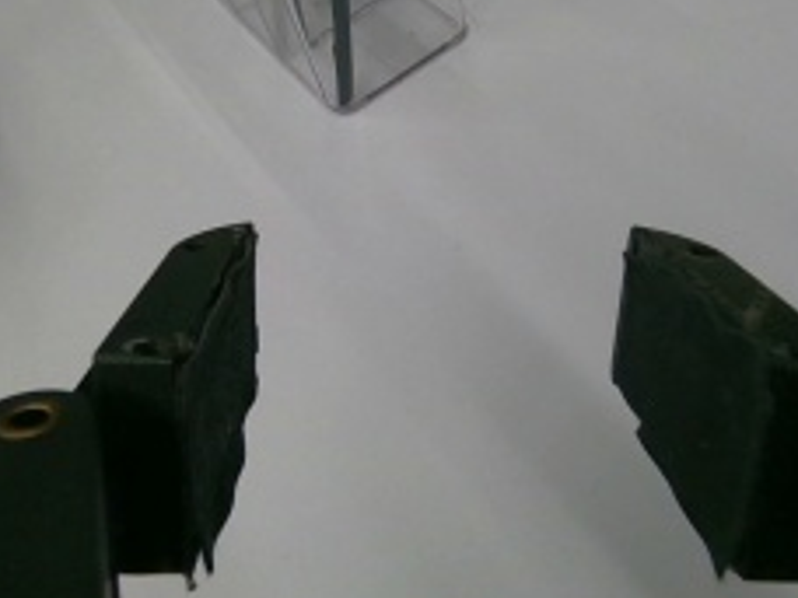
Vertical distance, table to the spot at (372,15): 33 mm
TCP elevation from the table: 97 mm
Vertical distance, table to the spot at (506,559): 0 mm
